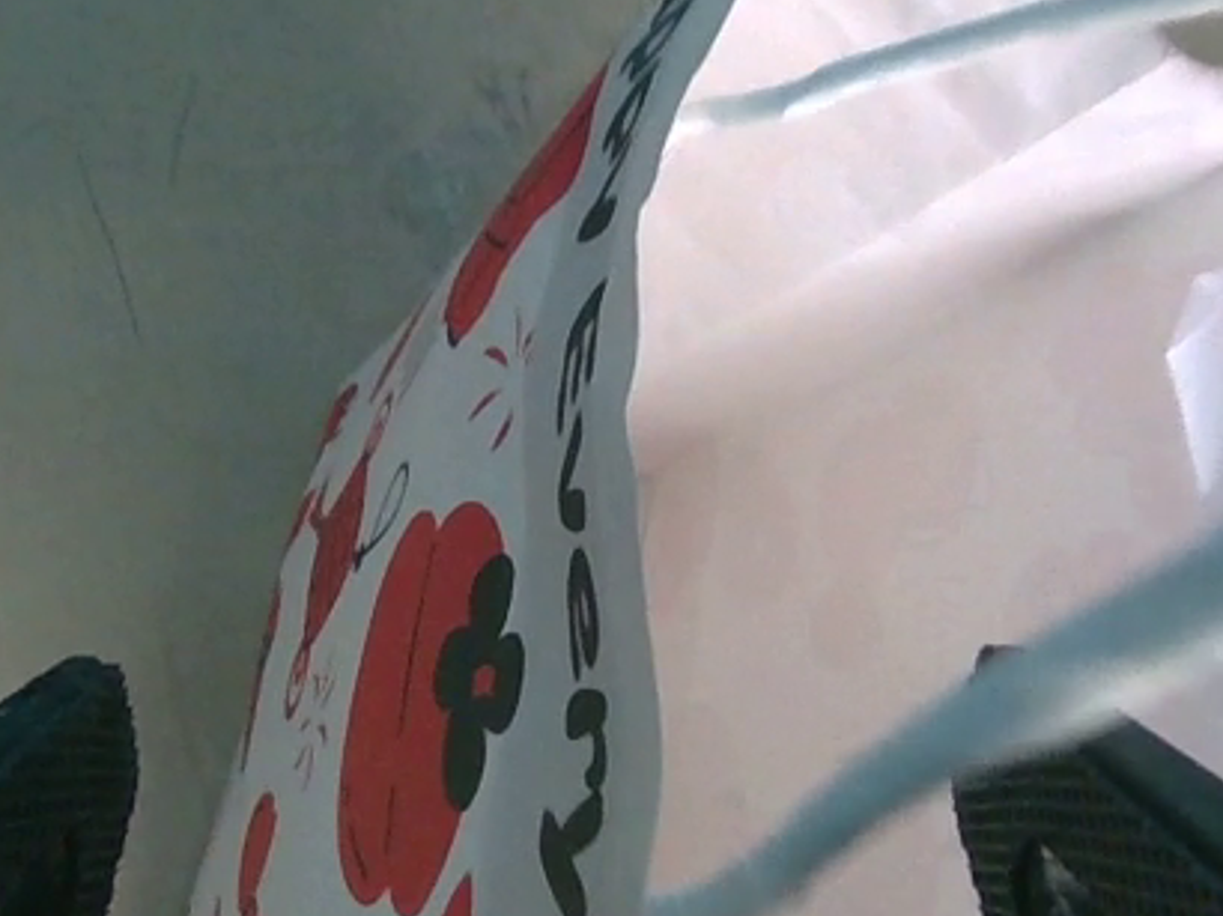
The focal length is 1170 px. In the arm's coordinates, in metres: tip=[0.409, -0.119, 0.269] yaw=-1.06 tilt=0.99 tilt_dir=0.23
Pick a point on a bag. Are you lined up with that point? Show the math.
Bag: pixel (472, 669)
Where the gripper would land if it went straight down: (262, 810)
Offset right in the image ≈ 0.012 m
Offset up in the image ≈ 0.013 m
Image right, in the arm's axes = (cos(yaw), sin(yaw)) = (cos(-1.06), sin(-1.06)) = (0.489, -0.872)
Image up, in the arm's axes = (-sin(yaw), cos(yaw)) = (0.872, 0.489)
Move = offset right × image right + offset up × image up = 0.012 × (0.489, -0.872) + 0.013 × (0.872, 0.489) = (0.017, -0.004) m
Target = tip + move = (0.409, -0.119) + (0.017, -0.004) = (0.426, -0.123) m
Distance to move = √(0.017² + (-0.004)²) = 0.017 m
Lined up (within 0.02 m)? 0.017 < 0.02, so yes
